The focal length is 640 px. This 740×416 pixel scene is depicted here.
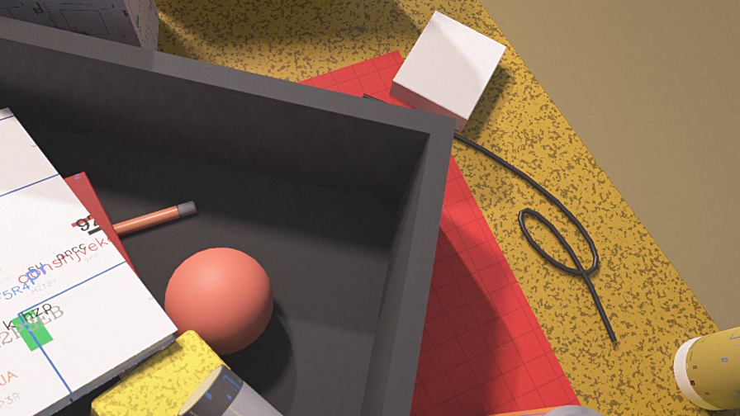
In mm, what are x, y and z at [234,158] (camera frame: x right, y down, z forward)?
(-96, -35, 450)

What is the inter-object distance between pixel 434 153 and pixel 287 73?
0.194 meters

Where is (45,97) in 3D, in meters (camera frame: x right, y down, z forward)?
(-0.212, -0.072, 0.416)

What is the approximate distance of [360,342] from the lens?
0.435 m

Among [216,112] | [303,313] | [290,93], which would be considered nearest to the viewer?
[290,93]

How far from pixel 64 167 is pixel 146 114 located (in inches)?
3.58

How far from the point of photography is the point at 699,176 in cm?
124.7

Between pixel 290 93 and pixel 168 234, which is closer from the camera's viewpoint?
pixel 290 93

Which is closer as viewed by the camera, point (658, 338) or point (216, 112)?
point (216, 112)

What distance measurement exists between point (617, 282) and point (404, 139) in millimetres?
215

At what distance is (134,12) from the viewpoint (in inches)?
16.80

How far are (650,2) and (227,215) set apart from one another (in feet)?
4.112

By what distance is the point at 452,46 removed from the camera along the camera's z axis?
19.80 inches

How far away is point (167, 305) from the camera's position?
1.254 feet

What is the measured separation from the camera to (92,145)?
1.515 feet

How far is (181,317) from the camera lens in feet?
1.222

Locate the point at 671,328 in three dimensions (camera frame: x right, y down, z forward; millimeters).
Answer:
(223, 89, 469)

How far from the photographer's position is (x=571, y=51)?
51.75 inches

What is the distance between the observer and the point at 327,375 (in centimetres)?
42.5

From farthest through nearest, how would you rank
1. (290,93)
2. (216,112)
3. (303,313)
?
(303,313)
(216,112)
(290,93)

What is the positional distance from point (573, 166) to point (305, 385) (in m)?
0.268

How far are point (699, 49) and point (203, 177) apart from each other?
1.252 meters
